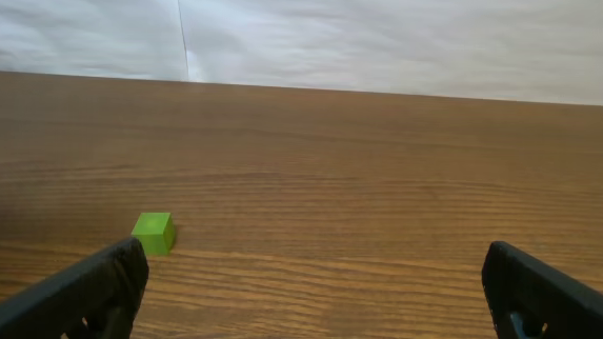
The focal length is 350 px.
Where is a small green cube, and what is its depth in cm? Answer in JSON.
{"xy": [154, 227], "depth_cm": 29.4}
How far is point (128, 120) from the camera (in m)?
0.506
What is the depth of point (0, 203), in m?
0.348
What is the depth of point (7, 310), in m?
0.064
